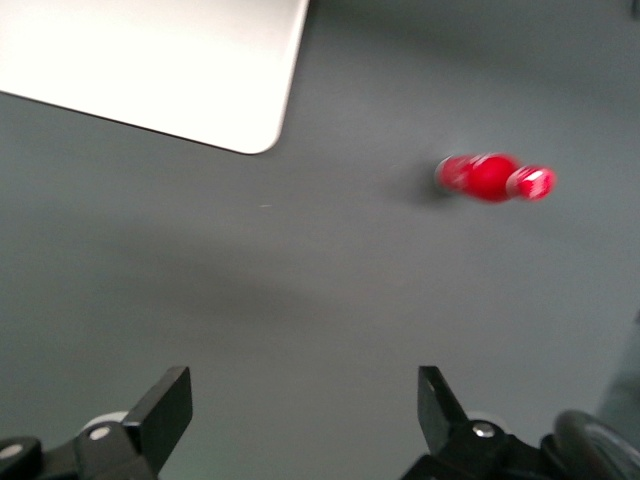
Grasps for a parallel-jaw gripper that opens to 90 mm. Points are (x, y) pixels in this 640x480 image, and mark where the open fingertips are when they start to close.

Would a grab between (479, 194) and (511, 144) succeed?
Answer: No

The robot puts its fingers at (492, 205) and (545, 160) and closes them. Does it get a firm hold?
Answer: Yes

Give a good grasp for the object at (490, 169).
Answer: [[507, 211], [513, 153]]

